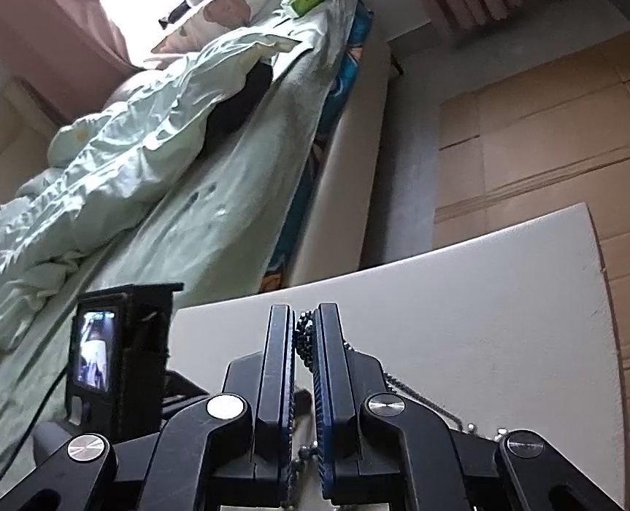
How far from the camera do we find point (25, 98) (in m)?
2.15

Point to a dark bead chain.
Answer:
[305, 501]

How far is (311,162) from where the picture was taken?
2.961 ft

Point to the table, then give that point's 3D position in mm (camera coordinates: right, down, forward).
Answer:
(475, 299), at (105, 31, 281)

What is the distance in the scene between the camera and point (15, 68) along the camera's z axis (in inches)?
78.42

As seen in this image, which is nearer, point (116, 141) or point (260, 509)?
point (260, 509)

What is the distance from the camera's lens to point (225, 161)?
0.77 metres

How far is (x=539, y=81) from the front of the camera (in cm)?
106.6

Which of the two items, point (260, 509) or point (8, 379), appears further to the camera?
point (8, 379)

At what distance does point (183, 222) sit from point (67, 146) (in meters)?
1.16

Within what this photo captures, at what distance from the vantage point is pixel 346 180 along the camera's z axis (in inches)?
37.70

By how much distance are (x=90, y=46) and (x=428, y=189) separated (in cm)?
174.3

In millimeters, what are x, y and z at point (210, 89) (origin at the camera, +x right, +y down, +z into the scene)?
(-209, -331, 842)

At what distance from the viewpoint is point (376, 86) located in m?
1.28

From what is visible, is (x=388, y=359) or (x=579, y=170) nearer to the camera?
(x=388, y=359)

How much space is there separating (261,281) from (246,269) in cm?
3.7

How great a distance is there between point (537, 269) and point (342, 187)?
27.36 inches

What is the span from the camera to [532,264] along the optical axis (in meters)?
0.27

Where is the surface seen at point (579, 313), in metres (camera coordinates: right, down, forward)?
(0.150, 0.037, 0.223)
